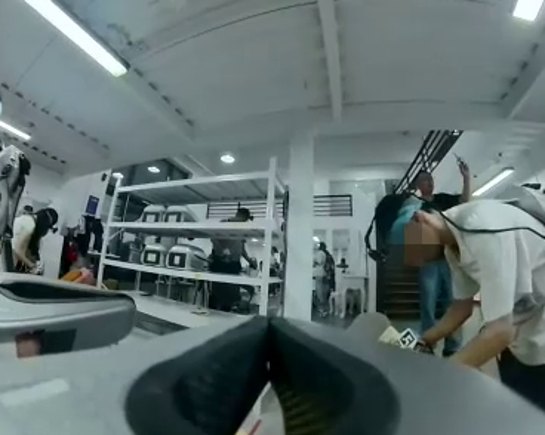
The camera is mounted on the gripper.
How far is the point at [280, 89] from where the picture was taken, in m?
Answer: 2.14
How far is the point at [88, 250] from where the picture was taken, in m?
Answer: 4.23
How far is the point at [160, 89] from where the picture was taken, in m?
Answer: 2.11
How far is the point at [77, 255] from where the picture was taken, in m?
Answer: 4.07
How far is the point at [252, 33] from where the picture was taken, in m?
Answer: 1.49
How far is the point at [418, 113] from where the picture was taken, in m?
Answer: 2.06
